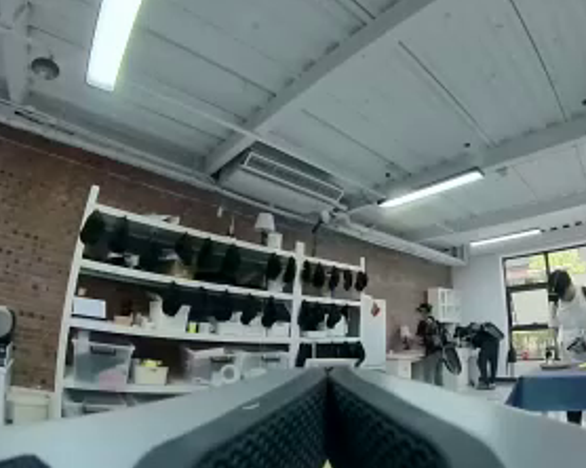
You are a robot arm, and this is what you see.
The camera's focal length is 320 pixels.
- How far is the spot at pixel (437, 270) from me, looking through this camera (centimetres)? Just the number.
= 625.5
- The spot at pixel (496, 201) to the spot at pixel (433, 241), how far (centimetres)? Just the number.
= 154.3
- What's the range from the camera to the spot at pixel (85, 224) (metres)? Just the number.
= 2.198
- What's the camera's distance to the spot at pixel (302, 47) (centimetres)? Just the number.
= 199.7
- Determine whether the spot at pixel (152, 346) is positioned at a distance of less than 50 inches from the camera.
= No.
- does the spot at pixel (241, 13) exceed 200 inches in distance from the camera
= No.
